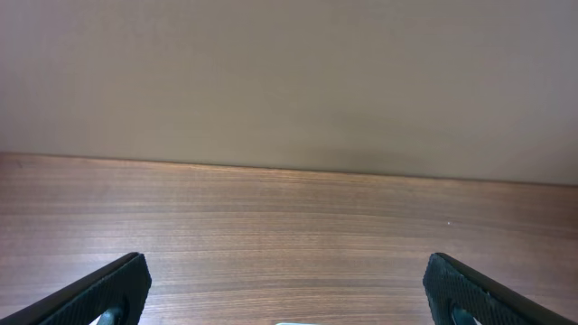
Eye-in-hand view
Query: Distance of point 517,107 from the lens?
Result: 47.8cm from the camera.
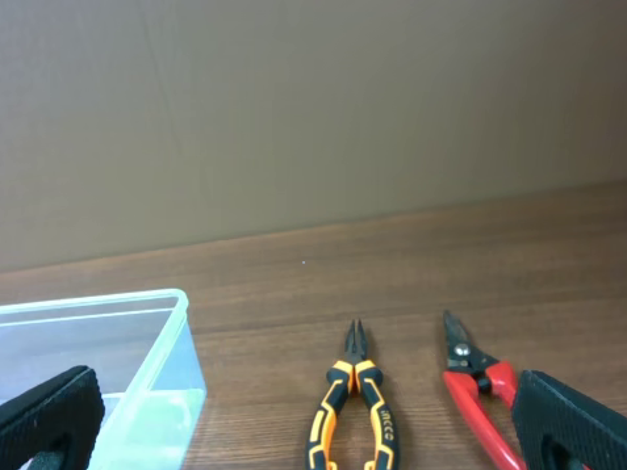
Query: Distance of point 9,164 from the lens?
Result: 61.7cm from the camera.
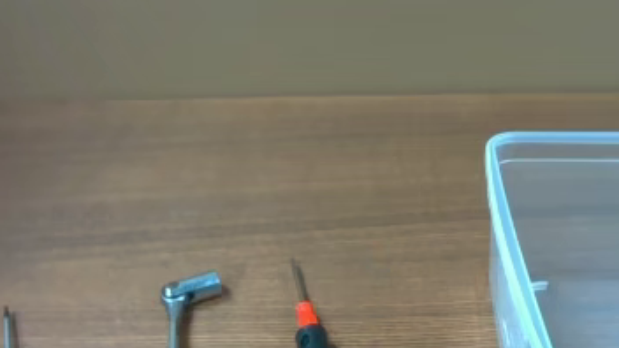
Query: Distance of point 342,55 from the lens?
Result: 60.8cm from the camera.
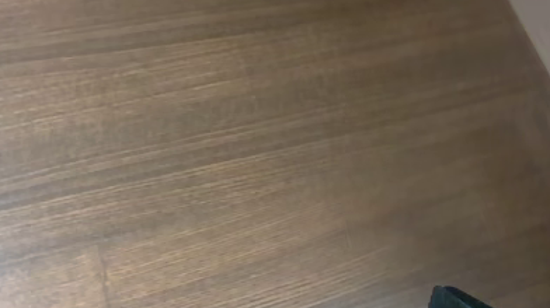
Query: Distance of point 236,129 from the lens?
Result: 40.7cm from the camera.
